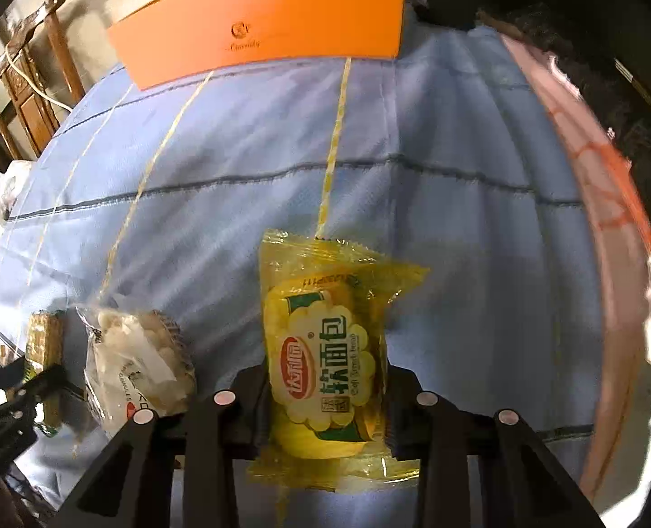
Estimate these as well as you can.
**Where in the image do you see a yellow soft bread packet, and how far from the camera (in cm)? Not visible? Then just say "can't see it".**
(x=326, y=357), 8.4 centimeters

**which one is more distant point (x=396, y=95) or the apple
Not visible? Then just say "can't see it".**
can't see it

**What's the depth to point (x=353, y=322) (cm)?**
About 8.7 centimeters

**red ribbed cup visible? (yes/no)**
No

